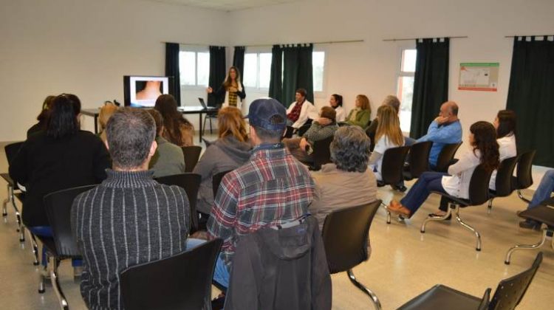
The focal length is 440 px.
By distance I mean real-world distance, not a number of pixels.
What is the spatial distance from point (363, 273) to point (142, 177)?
223cm

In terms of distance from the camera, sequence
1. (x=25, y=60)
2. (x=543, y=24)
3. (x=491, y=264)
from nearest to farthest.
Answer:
(x=491, y=264), (x=543, y=24), (x=25, y=60)

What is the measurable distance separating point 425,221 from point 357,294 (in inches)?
60.8

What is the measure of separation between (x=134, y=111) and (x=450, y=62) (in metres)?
6.09

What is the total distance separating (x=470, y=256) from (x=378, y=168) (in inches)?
50.1

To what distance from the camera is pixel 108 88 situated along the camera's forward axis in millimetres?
8906

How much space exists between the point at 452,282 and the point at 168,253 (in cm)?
239

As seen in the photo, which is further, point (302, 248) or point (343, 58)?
point (343, 58)

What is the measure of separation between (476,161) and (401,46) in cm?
400

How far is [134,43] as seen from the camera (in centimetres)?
909

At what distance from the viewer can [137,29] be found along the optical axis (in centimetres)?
908

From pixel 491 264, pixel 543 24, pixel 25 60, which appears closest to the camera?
pixel 491 264

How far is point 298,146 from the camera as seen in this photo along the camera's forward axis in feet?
18.4

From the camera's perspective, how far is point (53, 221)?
6.98 feet

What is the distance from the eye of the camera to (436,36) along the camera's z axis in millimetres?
6707

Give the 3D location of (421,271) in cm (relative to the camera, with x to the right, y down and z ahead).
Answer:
(109, 88, 332)

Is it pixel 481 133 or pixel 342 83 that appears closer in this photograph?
pixel 481 133

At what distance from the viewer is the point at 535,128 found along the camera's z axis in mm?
5777

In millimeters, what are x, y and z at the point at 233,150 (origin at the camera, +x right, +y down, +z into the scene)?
(-287, -27, 2938)

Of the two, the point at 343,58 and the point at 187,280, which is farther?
the point at 343,58

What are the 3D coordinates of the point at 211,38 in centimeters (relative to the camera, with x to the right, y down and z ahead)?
(-153, -274, 1034)

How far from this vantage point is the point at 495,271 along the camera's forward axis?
11.0 ft

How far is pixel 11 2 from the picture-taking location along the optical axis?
7543mm
